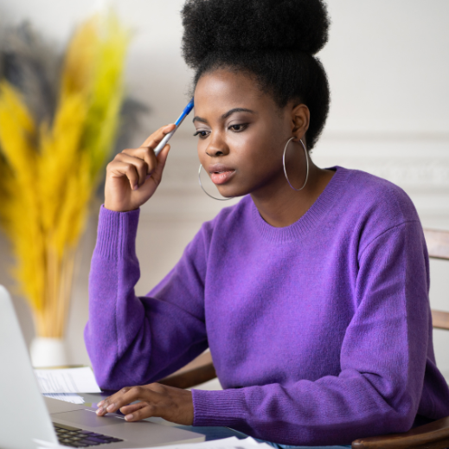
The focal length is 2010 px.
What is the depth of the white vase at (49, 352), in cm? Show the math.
Opposite edges: (29, 352), (67, 352)
Real size ≈ 7.4 cm
Size in the image = 67 - 29 = 38 px
Depth = focal length * real size / size in the image = 2010 * 7.4 / 38 = 391.4 cm
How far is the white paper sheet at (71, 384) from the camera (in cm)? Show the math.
Opposite edges: (39, 386), (97, 384)
Real size ≈ 8.6 cm
Size in the image = sqrt((97 - 39)^2 + (386 - 384)^2) = 58 px
Depth = focal length * real size / size in the image = 2010 * 8.6 / 58 = 298.0 cm
